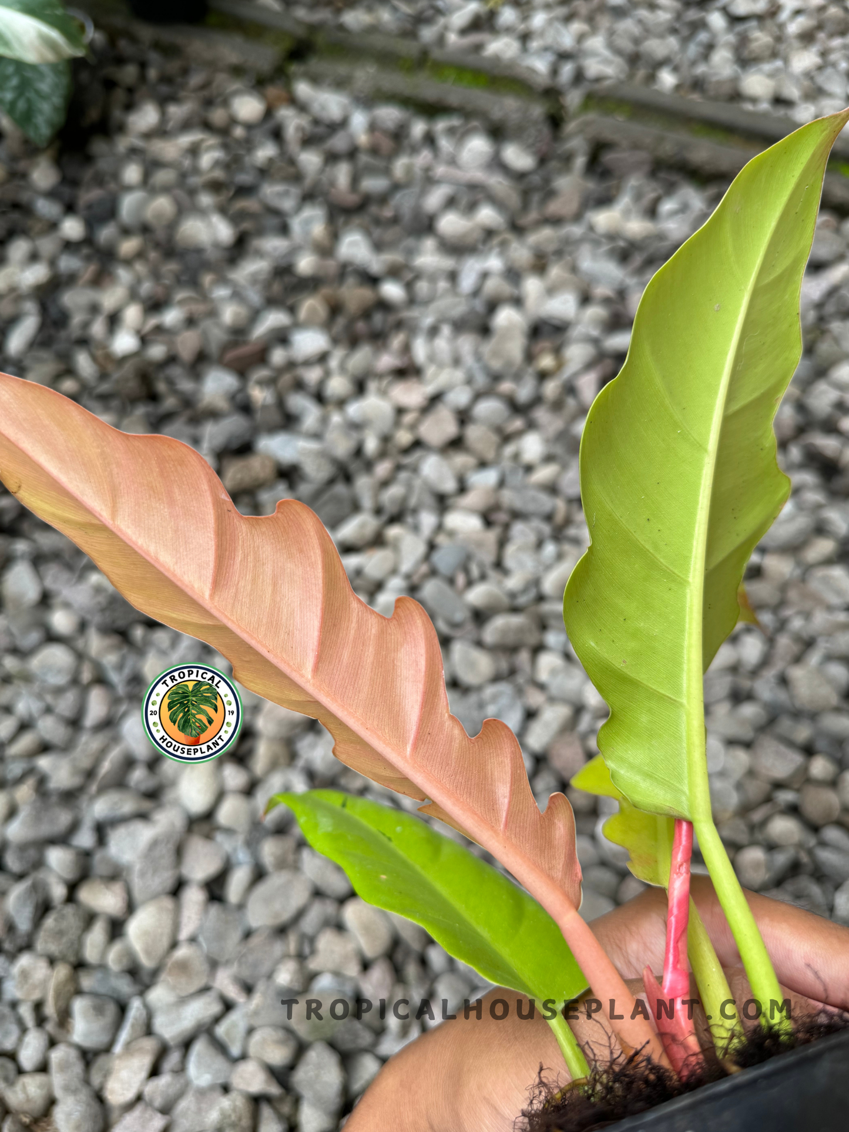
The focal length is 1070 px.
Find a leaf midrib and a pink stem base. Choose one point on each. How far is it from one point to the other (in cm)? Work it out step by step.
Leaf midrib: pixel (698, 561), depth ≈ 25.9 cm
Pink stem base: pixel (677, 966), depth ≈ 24.9 cm
Offset in the image plane ≈ 9.5 cm
Depth offset = 25.9 − 24.9 = 1.0 cm
Distance = √(offset in the image plane² + depth offset²) = √(9.5² + 1.0²) = 9.6 cm
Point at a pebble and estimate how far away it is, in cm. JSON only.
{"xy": [321, 1078], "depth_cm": 39.7}
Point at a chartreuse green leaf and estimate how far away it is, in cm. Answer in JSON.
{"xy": [445, 897], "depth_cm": 29.7}
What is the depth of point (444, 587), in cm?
51.3
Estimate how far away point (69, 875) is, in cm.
44.1
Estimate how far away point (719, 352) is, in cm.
25.2
